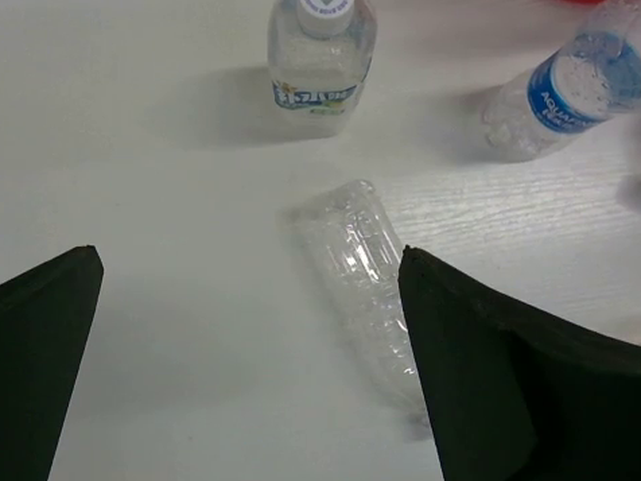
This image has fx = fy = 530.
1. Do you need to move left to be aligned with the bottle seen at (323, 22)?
Nope
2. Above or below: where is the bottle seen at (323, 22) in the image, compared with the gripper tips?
Above
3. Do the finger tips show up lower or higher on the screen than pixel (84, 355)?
Higher
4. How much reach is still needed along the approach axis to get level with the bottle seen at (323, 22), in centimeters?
15.8 centimeters
